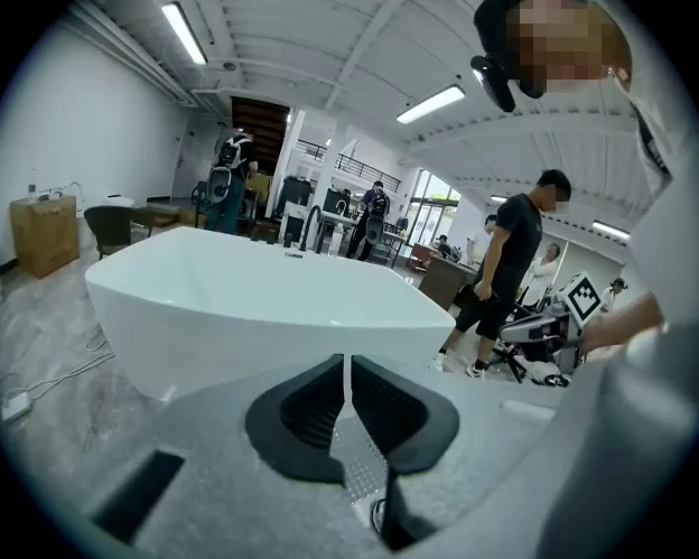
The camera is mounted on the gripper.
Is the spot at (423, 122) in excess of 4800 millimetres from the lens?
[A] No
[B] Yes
[A] No

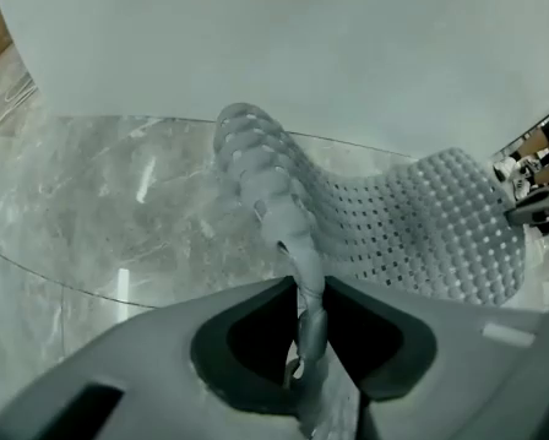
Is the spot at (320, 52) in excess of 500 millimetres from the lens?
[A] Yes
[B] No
[B] No

